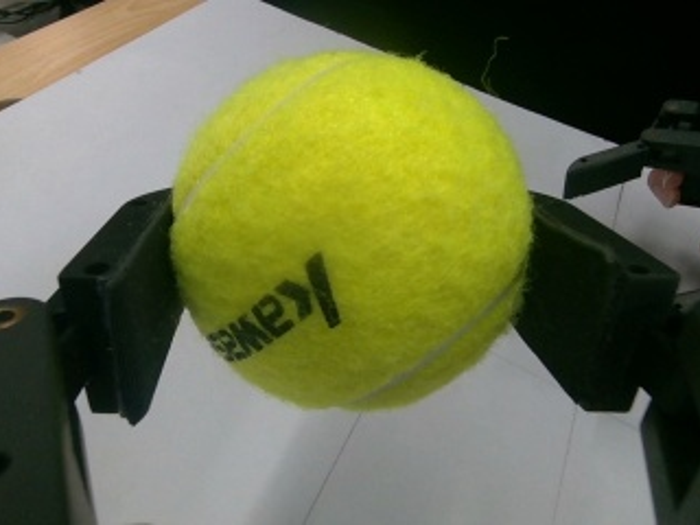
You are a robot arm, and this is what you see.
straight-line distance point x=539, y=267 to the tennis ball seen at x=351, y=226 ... 0.045 metres
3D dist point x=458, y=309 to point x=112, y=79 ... 0.352 metres
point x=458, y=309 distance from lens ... 0.083 metres
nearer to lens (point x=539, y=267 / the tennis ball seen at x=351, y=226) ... the tennis ball seen at x=351, y=226
